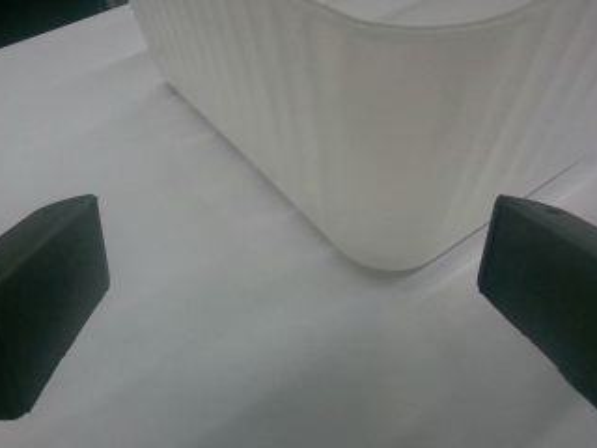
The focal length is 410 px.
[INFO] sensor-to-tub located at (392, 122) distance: 97 millimetres
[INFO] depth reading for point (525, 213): 87 millimetres
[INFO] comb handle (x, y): Not visible
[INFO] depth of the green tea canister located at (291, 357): Can't see any green tea canister
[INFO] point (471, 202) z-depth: 132 millimetres
